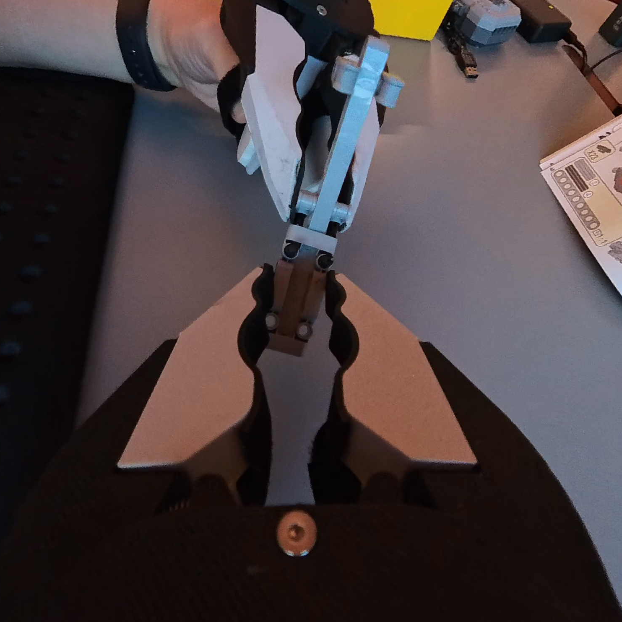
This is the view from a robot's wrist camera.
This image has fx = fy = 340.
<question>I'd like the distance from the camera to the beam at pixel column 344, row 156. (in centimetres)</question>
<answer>12.9 centimetres.</answer>
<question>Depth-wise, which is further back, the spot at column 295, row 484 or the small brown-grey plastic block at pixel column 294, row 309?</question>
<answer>The farther one is the spot at column 295, row 484.</answer>
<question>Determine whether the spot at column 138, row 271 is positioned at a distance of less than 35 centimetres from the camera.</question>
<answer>Yes</answer>
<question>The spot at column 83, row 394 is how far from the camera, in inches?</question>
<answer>Roughly 6.9 inches.</answer>
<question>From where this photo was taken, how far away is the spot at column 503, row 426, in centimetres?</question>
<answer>Looks like 7.2 centimetres.</answer>
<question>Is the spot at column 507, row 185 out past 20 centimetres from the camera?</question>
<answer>Yes</answer>
